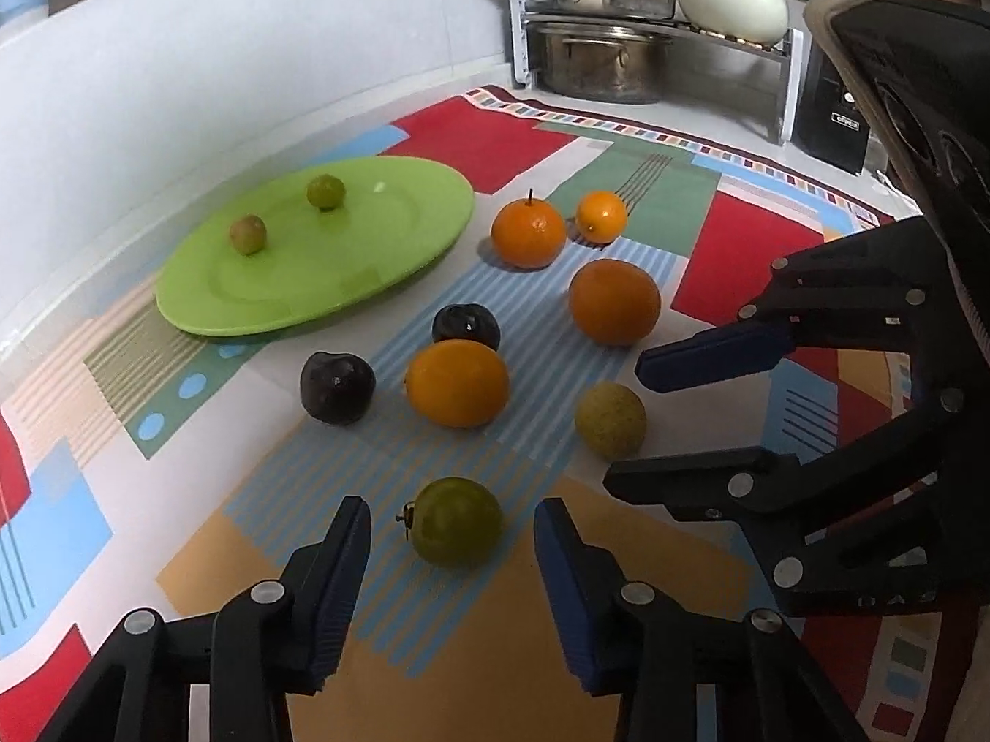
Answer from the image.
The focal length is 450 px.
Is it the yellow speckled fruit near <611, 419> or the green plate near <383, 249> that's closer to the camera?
The yellow speckled fruit
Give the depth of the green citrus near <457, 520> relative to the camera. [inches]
4.8 in
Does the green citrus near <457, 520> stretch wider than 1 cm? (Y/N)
Y
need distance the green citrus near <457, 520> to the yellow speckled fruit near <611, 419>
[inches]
2.4 in
